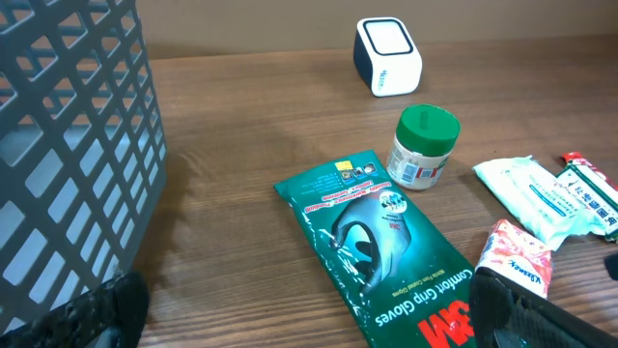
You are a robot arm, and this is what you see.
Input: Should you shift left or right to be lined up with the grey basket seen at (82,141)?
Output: left
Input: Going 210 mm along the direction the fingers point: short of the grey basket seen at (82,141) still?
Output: no
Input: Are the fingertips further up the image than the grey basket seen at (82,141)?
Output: no
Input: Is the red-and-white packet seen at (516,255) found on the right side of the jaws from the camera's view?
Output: yes
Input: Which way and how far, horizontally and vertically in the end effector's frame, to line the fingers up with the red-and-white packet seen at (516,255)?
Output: right 19.5 cm / down 12.5 cm
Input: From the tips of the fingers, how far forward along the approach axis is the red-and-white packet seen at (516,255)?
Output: 15.9 cm
